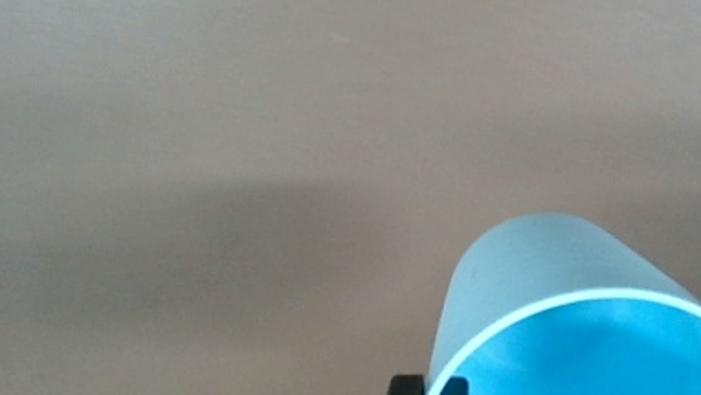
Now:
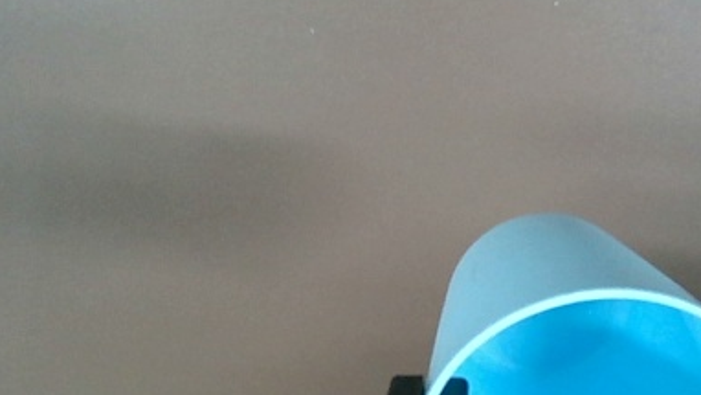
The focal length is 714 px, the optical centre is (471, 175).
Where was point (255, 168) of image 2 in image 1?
[290, 207]
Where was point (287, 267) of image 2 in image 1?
[337, 320]
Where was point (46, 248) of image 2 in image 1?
[52, 328]
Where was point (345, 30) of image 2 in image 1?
[381, 33]
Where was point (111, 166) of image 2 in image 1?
[120, 222]
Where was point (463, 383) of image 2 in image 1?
on the gripper
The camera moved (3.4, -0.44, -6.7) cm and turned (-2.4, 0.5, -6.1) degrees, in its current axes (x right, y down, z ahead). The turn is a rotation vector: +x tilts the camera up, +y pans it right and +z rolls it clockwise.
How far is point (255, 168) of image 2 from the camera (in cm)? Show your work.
Match in image 1: (290, 207)
Lens distortion: small
With the camera's turn undone = (290, 207) rotated by (2.4, -0.5, 6.1) degrees = (283, 157)
Disparity in x = 283 - 255 = 28 px
Pixels from centre = 283 - 471 = -188 px
Depth = (focal length × move right - pixels from centre × move ahead) / disparity = (714 × 3.4 - (-188) × (-6.7)) / 28 = (2427.6 - 1259.6) / 28 = 1168 / 28 = 41.7 cm
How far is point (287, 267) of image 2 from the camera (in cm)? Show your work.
Match in image 1: (337, 320)
Lens distortion: small
With the camera's turn undone = (337, 320) rotated by (2.4, -0.5, 6.1) degrees = (319, 274)
Disparity in x = 319 - 287 = 32 px
Pixels from centre = 319 - 471 = -152 px
Depth = (focal length × move right - pixels from centre × move ahead) / disparity = (714 × 3.4 - (-152) × (-6.7)) / 32 = (2427.6 - 1018.4) / 32 = 1409.2 / 32 = 44.0 cm
